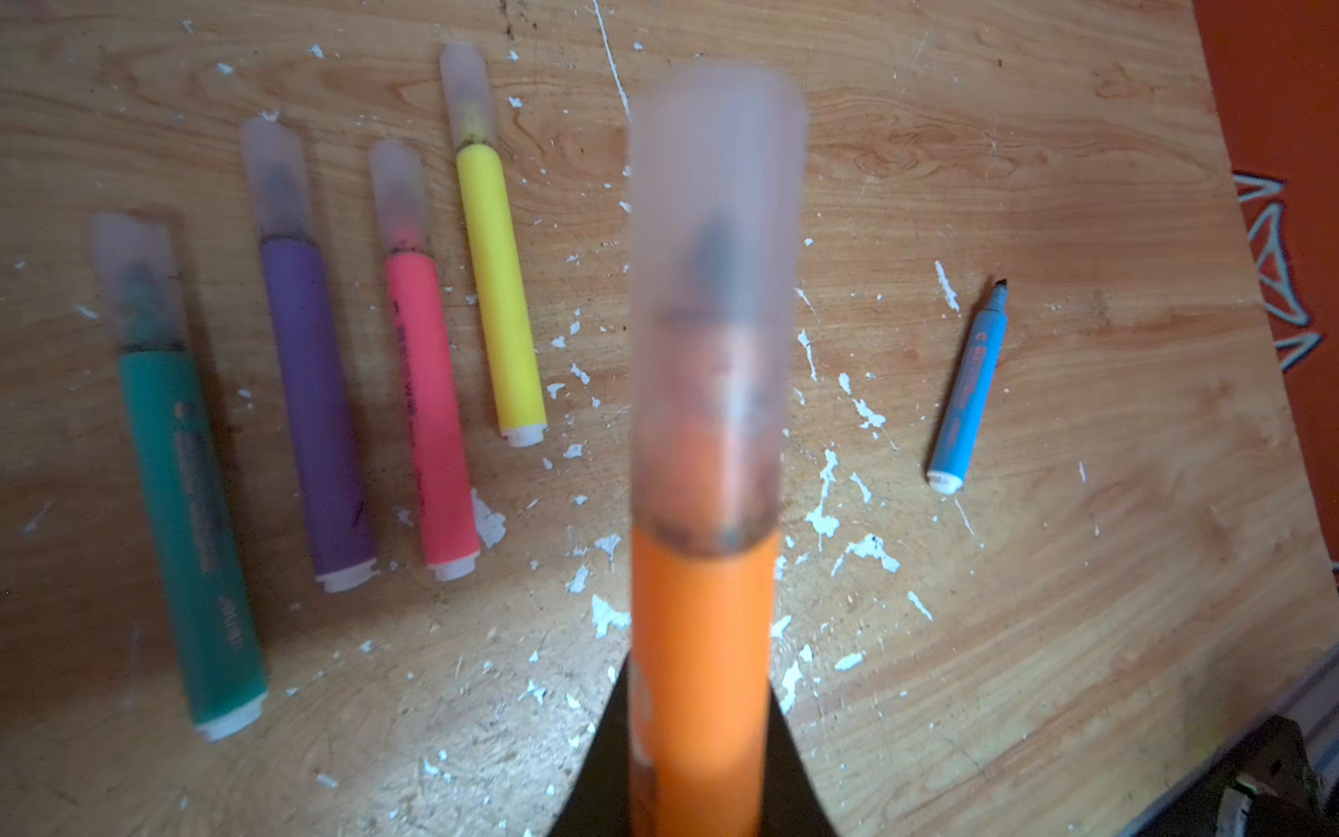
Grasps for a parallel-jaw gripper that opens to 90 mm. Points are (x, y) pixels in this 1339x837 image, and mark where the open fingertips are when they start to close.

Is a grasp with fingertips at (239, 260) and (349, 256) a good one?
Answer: Yes

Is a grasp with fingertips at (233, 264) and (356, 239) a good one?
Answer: Yes

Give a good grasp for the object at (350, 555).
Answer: [[261, 392], [375, 380]]

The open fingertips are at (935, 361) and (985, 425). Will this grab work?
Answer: Yes

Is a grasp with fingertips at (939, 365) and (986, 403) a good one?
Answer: Yes

